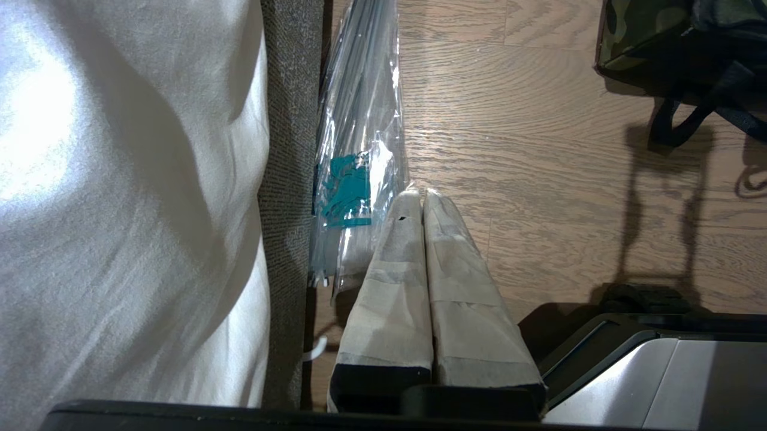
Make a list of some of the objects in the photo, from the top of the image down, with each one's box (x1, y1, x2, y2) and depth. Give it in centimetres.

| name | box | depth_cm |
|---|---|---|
| camouflage bag | [596, 0, 767, 147] | 43.8 |
| clear plastic bag | [310, 0, 409, 298] | 51.0 |
| white bed sheet | [0, 0, 269, 430] | 14.1 |

